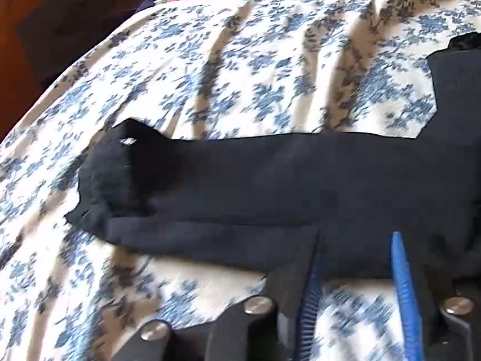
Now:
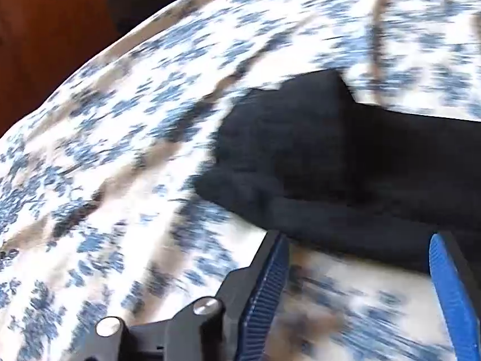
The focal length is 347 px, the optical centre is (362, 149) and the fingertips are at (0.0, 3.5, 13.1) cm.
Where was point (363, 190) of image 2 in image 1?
[146, 205]
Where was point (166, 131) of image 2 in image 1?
[57, 183]
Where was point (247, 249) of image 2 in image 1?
[102, 259]
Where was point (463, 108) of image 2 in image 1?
[269, 121]
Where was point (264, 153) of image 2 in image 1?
[97, 189]
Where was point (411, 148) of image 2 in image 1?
[180, 169]
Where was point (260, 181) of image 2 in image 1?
[100, 209]
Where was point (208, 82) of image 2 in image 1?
[87, 137]
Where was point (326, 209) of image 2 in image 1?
[133, 222]
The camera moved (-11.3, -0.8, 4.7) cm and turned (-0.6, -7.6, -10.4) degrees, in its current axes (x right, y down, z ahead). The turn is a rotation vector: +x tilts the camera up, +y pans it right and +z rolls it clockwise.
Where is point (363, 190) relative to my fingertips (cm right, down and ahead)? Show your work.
Match in image 1: (146, 205)
Lens distortion: too large to triangulate
Depth by eye ≈ 17.8 cm
Right of the camera = (x - centre x) · depth / focal length = (363 - 362) · 17.8 / 347 = 0.1 cm
Down from the camera = (y - centre y) · depth / focal length = (190 - 149) · 17.8 / 347 = 2.1 cm
From the fingertips = (right, down, depth) - fingertips = (0.1, 2.1, 17.8) - (0.0, 3.5, 13.1) = (0.1, -1.4, 4.7) cm
Between the fingers? no
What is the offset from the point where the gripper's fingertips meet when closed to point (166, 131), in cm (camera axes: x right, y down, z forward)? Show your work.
Match in image 1: (57, 183)
Lens distortion: too large to triangulate
Depth by eye ≈ 22.2 cm
Right of the camera ≈ -14.2 cm
Down from the camera ≈ -1.3 cm
From the fingertips = (right, down, depth) - fingertips = (-14.2, -1.3, 22.2) - (0.0, 3.5, 13.1) = (-14.2, -4.8, 9.1) cm
Between the fingers? no
